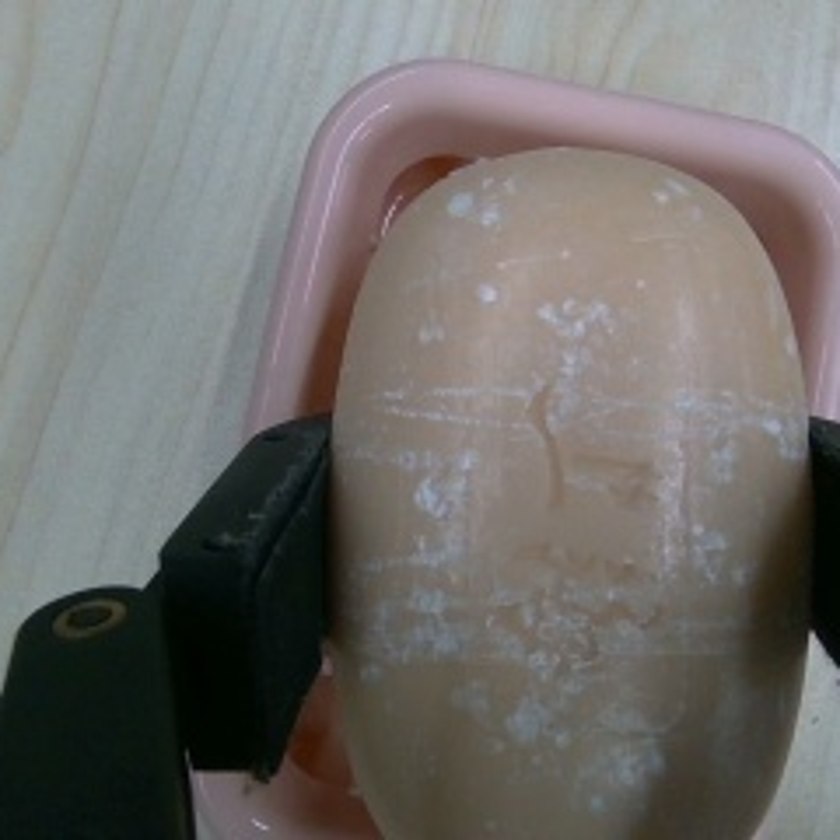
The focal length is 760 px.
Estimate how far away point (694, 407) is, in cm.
7.5
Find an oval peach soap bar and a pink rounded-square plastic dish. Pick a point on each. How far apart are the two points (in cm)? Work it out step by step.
Oval peach soap bar: pixel (572, 498), depth ≈ 7.3 cm
Pink rounded-square plastic dish: pixel (428, 113), depth ≈ 11.4 cm
Difference in the image plane ≈ 5.6 cm
Depth difference = 11.4 − 7.3 = 4.1 cm
Straight-line distance = √(difference in the image plane² + depth difference²) = √(5.6² + 4.1²) = 6.9 cm
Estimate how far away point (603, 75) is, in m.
0.144
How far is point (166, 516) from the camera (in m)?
0.141
